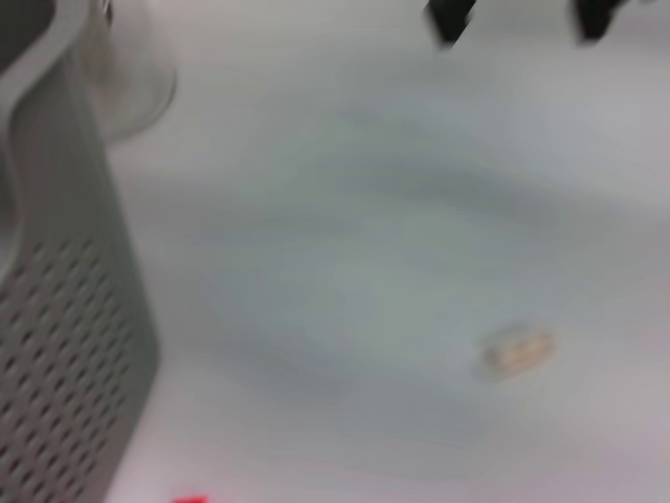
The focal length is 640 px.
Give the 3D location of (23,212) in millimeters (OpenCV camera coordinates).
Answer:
(-86, -12, 181)

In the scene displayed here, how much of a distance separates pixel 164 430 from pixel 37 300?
127 mm

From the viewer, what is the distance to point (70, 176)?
210mm

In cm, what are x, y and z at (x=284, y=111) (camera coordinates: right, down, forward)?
(-3.2, -10.8, 47.5)

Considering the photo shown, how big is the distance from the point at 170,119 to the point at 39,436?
0.300 meters

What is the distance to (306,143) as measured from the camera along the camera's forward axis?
451 mm

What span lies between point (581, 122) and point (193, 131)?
0.922 ft

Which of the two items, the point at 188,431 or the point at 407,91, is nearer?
the point at 188,431

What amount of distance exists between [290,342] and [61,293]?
0.147 metres

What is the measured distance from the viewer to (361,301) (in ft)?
1.176

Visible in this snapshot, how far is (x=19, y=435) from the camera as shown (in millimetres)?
204

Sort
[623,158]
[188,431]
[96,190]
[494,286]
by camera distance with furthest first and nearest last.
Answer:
1. [623,158]
2. [494,286]
3. [188,431]
4. [96,190]

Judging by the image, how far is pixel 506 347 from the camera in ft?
1.109

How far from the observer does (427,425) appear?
1.015ft

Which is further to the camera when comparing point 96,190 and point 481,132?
point 481,132

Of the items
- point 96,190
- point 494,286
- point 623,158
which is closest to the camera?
point 96,190

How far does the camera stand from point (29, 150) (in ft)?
0.597

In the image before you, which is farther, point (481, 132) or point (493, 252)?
point (481, 132)

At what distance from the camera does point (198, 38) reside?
54.4 cm

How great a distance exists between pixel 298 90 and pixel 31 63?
332 mm

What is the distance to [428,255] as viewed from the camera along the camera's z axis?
1.249ft

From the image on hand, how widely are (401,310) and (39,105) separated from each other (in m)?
0.222

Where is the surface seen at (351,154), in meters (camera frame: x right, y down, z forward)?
(0.016, -0.071, 0.443)
